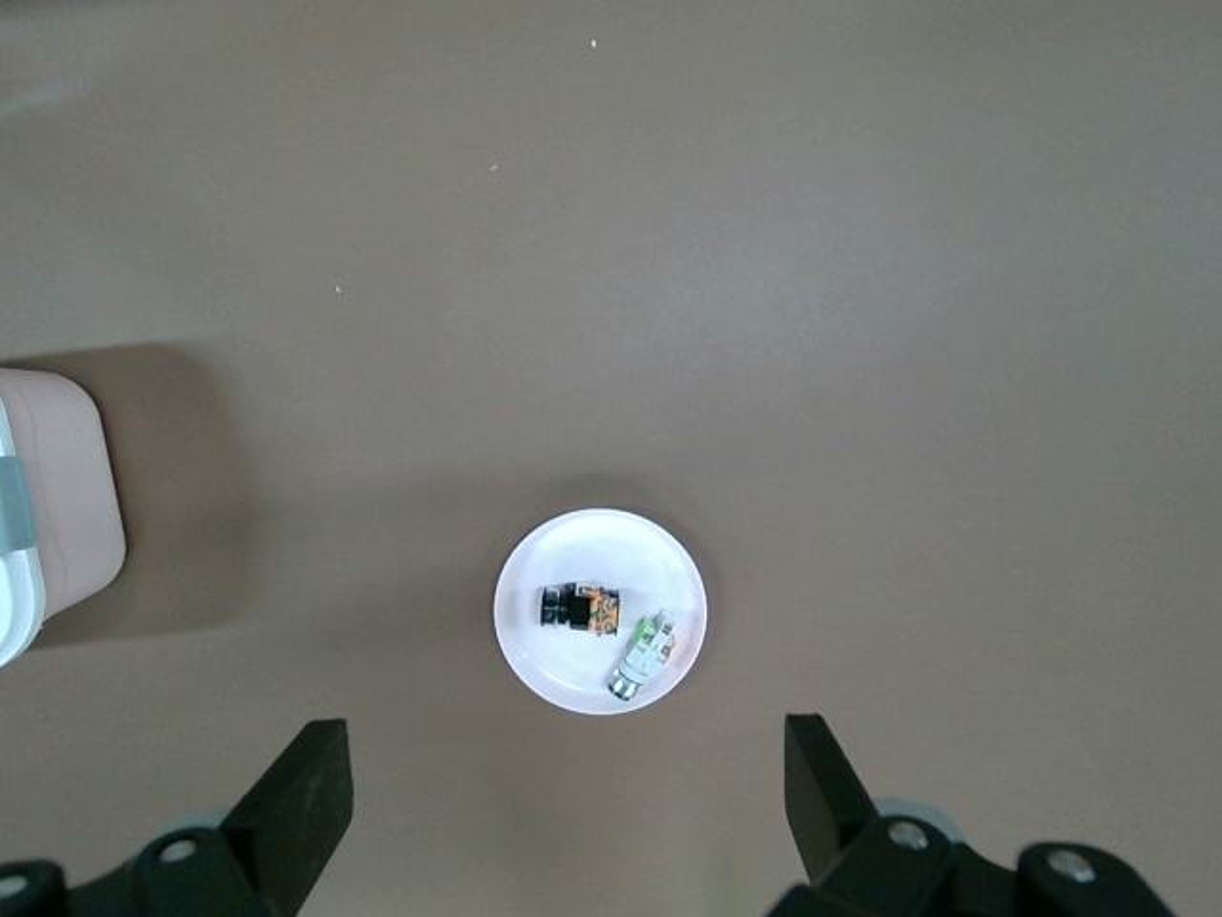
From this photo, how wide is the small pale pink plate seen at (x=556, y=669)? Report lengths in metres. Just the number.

0.186

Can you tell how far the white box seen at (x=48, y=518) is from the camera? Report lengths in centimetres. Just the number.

55.0

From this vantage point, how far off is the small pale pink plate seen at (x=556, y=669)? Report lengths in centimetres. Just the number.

65.9

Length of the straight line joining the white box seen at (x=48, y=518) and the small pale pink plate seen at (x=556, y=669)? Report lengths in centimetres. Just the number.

41.5

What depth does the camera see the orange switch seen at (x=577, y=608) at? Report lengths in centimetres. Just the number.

63.4

